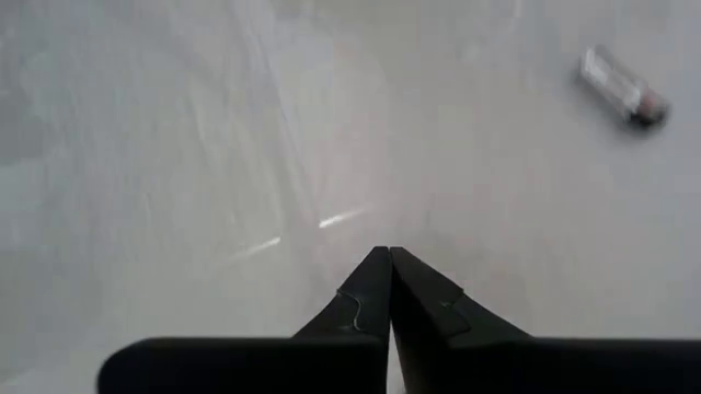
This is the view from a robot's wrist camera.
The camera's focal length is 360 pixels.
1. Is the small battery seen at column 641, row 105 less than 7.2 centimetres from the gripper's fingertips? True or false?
False
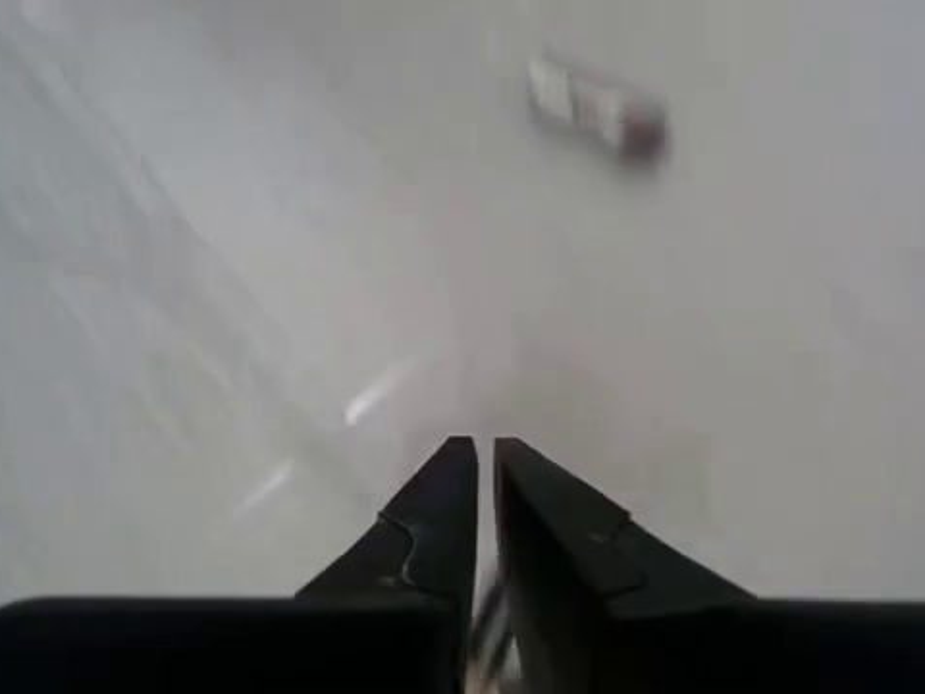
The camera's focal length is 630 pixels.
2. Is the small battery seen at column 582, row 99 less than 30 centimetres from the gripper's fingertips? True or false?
True
